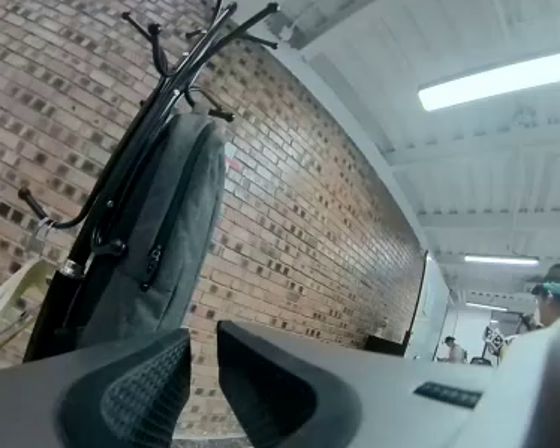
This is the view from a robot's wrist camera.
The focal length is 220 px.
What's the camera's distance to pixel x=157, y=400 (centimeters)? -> ~6.8 centimeters
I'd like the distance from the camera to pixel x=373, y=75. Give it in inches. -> ~70.0 inches
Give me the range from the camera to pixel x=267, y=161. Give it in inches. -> ~51.0 inches
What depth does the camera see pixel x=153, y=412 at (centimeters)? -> ~6.4 centimeters
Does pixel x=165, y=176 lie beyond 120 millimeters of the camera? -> yes
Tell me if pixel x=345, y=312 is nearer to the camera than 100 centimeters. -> no
